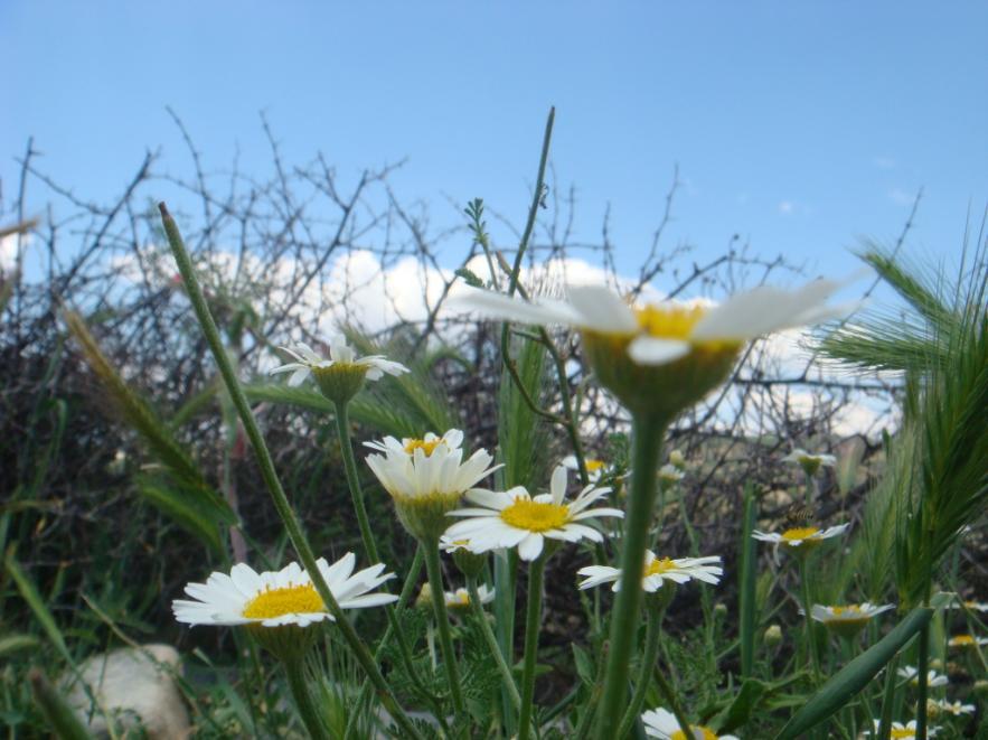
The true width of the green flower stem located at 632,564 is 0.3 centimeters.
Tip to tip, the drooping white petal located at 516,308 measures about 1.5 centimeters.
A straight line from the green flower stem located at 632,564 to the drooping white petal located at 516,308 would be 3.3 centimeters long.
